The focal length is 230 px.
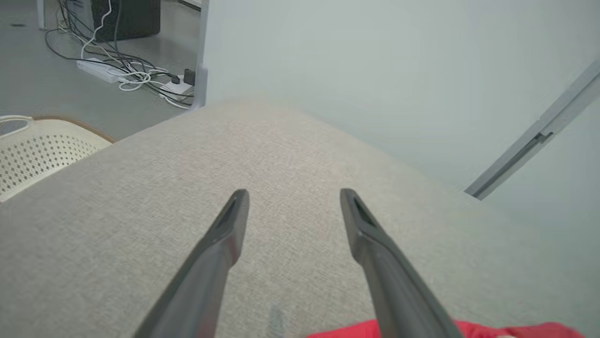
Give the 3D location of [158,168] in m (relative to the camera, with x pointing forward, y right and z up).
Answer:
(0.236, -0.144, -0.005)

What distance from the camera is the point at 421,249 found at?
0.826 feet

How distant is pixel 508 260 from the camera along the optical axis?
0.939ft

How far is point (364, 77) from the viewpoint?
64.1 centimetres

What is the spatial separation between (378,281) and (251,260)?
0.466 ft

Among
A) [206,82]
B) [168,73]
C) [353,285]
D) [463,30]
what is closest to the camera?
[353,285]

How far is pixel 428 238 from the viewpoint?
0.270 m

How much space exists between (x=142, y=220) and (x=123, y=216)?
0.61 inches

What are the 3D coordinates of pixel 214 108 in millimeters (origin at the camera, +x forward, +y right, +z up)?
(380, -137, 92)

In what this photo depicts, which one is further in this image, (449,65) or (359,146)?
(449,65)

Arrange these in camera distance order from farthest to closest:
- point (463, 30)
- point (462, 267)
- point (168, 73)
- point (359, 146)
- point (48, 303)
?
point (168, 73), point (463, 30), point (359, 146), point (462, 267), point (48, 303)

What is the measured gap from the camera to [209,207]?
21.5 centimetres

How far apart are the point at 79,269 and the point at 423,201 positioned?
1.238 feet

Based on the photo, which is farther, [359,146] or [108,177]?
[359,146]

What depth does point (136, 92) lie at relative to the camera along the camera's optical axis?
38.05 inches

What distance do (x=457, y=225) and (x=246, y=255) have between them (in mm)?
288

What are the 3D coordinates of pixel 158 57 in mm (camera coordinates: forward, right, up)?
(1228, -758, 578)

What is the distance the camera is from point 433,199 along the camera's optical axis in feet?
1.138

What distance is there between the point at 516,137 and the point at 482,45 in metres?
0.260

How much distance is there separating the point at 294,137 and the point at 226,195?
16.4 centimetres

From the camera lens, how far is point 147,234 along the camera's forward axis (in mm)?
181

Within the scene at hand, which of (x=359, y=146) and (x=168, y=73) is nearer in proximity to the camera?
(x=359, y=146)

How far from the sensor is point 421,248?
0.253 m
